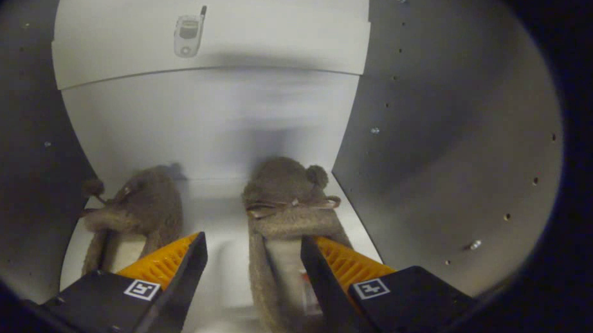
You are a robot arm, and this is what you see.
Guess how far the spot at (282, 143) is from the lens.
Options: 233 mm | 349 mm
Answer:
233 mm
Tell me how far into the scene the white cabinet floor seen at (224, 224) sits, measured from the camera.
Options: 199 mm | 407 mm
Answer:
199 mm
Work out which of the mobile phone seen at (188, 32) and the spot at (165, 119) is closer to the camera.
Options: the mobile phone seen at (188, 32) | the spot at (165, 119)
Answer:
the mobile phone seen at (188, 32)
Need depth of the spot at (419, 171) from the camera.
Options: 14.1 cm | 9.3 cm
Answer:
14.1 cm
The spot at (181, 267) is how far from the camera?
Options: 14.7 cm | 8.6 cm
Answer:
8.6 cm
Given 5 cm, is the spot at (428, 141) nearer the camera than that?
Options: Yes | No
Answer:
No
